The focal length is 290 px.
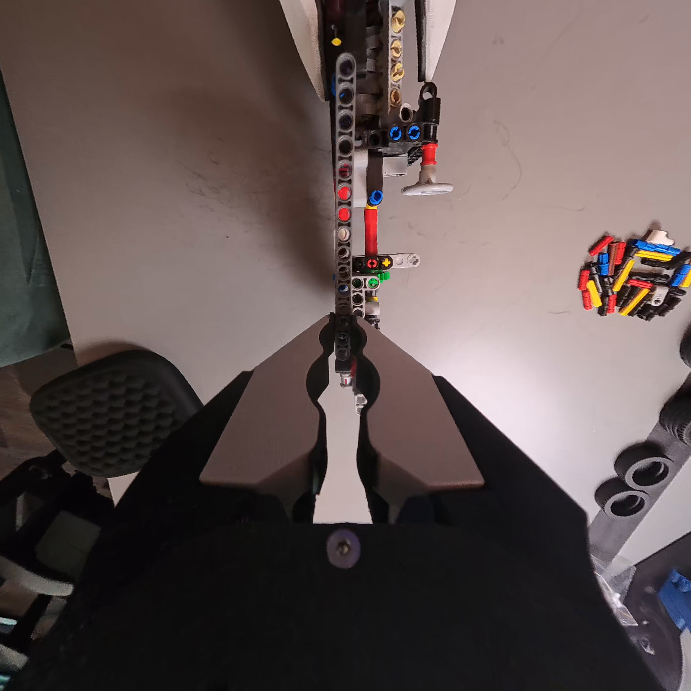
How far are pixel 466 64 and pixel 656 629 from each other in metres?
0.55

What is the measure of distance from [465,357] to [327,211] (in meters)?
0.17

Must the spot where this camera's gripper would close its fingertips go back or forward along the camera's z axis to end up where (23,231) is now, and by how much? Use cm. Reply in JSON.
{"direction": "forward", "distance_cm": 8.5}

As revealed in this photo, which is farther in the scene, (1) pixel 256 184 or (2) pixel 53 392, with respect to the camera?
(2) pixel 53 392

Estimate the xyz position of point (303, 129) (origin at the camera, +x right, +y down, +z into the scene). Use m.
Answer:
(-0.030, -0.152, 0.204)

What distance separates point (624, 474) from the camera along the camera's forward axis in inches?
10.89

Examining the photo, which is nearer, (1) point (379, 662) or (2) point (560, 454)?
(1) point (379, 662)

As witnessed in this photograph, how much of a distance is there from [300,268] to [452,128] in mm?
145

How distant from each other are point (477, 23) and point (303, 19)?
0.437 feet

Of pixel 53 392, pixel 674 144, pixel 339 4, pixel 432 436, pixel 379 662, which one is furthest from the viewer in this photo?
pixel 53 392

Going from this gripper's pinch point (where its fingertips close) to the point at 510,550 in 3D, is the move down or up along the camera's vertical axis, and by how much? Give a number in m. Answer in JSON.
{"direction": "down", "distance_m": 0.052}

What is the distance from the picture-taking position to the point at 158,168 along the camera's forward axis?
22.1cm

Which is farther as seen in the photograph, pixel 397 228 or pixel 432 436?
pixel 397 228

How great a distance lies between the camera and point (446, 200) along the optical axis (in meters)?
0.21

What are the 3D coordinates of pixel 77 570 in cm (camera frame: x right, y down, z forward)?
(-77.6, 65.1, 84.0)

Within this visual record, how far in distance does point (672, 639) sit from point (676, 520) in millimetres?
111

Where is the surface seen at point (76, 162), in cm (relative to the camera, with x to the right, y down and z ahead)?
(-20.8, -14.1, 22.3)

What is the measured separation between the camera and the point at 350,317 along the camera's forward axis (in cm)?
14.2

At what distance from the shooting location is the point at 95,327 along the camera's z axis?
0.28 metres

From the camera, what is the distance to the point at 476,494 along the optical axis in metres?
0.06

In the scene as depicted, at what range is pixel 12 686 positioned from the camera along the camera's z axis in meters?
0.04

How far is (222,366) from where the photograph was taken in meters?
0.28

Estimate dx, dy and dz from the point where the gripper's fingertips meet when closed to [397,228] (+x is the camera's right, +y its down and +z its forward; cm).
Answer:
(4.0, -7.6, 7.1)

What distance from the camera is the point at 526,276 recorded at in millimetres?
229

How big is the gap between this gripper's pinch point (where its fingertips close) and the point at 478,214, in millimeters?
143

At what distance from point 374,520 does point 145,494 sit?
33.9cm

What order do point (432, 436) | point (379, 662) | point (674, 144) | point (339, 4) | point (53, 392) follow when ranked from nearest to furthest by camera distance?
1. point (379, 662)
2. point (432, 436)
3. point (339, 4)
4. point (674, 144)
5. point (53, 392)
